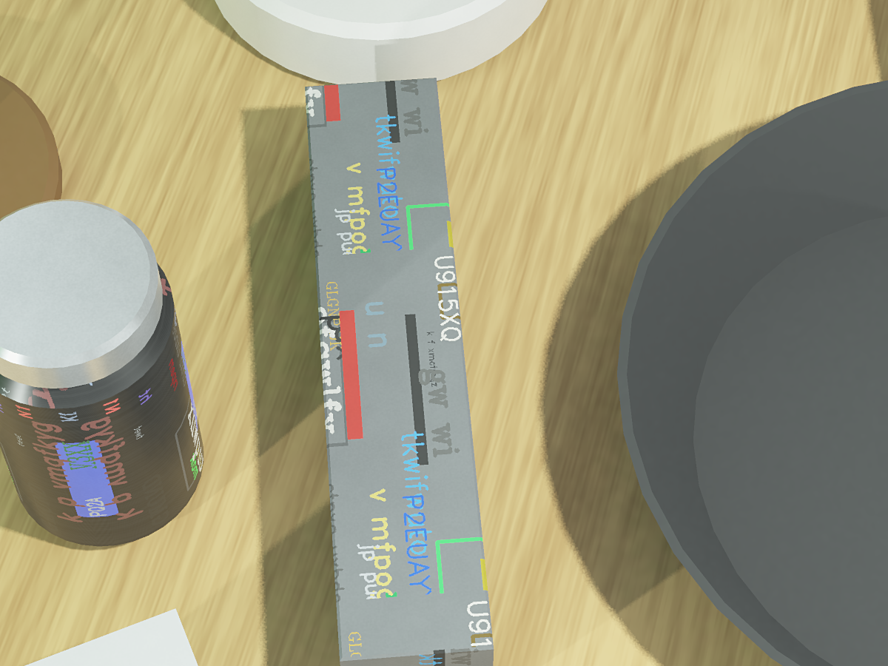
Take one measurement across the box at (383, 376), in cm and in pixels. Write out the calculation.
Physical size ≈ 4.4 cm
Endpoints: (323, 380), (465, 371)
Size in the image = √((465 - 323)² + (380 - 371)²) = 142 px
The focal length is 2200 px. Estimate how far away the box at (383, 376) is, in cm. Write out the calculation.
Depth = focal length × physical size / size in the image = 2200 × 4.4 / 142 = 68.2 cm
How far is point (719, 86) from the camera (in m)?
0.788
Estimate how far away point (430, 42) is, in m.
0.765
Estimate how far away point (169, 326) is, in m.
0.626
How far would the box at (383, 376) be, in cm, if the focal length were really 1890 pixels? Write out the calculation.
Depth = focal length × physical size / size in the image = 1890 × 4.4 / 142 = 58.6 cm
